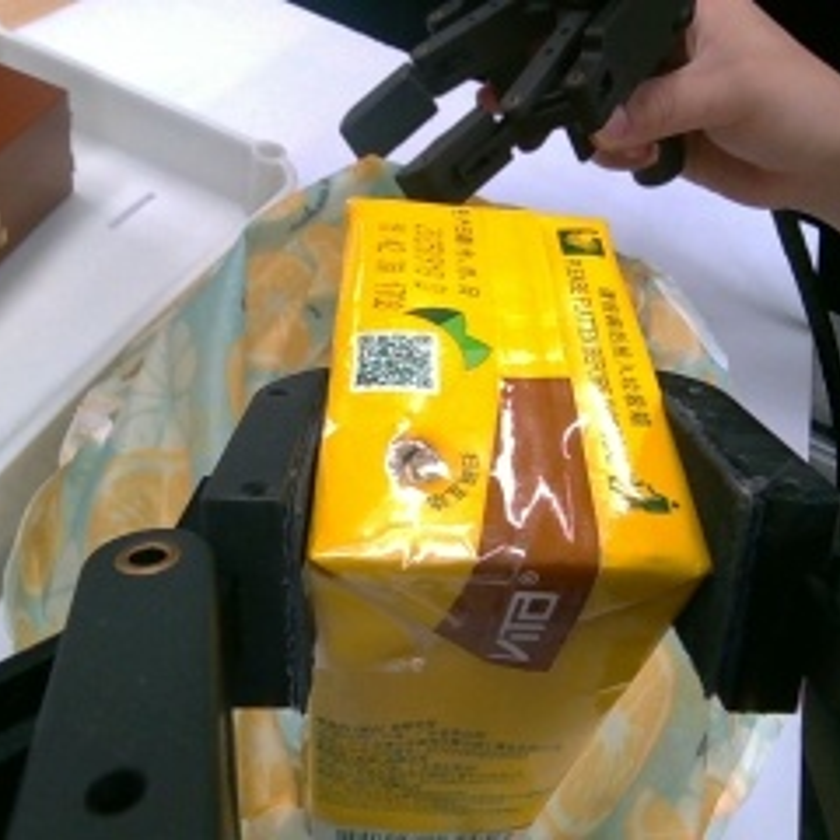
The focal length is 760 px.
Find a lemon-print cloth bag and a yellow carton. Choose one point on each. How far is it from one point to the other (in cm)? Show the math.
Lemon-print cloth bag: pixel (656, 782), depth ≈ 18.3 cm
Yellow carton: pixel (512, 561), depth ≈ 7.8 cm
Gap in the image plane ≈ 8.9 cm
Depth gap = 18.3 - 7.8 = 10.5 cm
Distance = √(gap in the image plane² + depth gap²) = √(8.9² + 10.5²) = 13.8 cm
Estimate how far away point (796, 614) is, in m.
0.076
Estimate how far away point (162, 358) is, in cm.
20.8
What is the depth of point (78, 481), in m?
0.209
